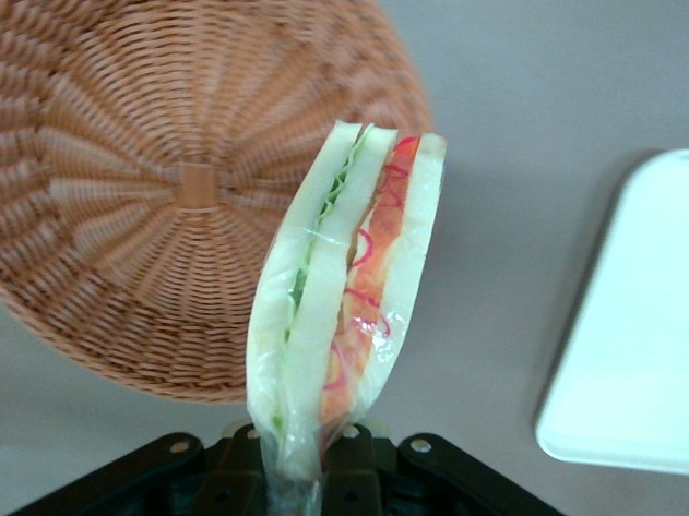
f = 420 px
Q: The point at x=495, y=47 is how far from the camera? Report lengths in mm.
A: It's about 260 mm away.
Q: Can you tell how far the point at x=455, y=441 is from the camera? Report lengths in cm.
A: Approximately 37.3 cm.
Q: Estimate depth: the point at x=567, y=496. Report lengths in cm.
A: Roughly 39.3 cm from the viewpoint.
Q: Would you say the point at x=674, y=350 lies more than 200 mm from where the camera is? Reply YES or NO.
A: YES
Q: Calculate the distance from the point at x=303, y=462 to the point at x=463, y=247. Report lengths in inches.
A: It comes to 8.9 in.
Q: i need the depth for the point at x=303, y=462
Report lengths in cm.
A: The point at x=303, y=462 sits about 11.2 cm away.
